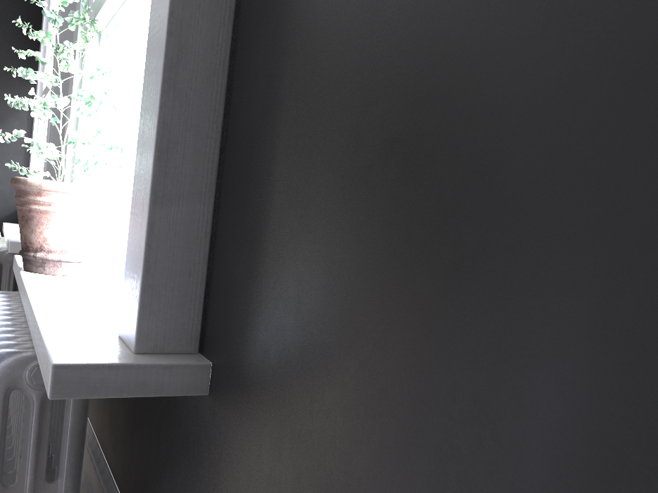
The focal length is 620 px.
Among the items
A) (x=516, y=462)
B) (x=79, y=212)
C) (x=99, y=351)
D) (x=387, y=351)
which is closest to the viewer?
(x=516, y=462)

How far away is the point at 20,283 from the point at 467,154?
79.6 inches

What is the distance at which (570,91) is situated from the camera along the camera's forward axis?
0.52 meters

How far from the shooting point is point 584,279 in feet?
1.62

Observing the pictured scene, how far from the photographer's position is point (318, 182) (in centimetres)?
91

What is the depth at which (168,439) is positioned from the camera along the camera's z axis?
4.85 feet

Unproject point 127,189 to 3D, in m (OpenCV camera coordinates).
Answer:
(-0.92, -0.26, 2.85)

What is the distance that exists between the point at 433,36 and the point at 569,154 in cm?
25

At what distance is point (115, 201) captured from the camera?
9.28 feet

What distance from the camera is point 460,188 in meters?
0.63

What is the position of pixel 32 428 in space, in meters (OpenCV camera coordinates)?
(-0.74, 0.46, 1.56)

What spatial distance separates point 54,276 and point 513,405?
208cm

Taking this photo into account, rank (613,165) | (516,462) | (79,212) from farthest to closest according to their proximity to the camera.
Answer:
(79,212), (516,462), (613,165)

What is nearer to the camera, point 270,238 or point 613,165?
point 613,165

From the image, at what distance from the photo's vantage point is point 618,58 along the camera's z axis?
486mm

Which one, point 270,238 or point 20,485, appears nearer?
point 270,238

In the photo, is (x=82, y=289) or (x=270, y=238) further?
(x=82, y=289)

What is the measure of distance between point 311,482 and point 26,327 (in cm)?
133

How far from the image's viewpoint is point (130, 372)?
1.18 metres

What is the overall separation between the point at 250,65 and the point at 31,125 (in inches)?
267

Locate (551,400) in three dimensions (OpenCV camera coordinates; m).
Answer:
(0.18, 0.13, 0.51)

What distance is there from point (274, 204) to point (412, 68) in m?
0.39

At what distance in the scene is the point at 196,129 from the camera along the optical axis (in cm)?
127
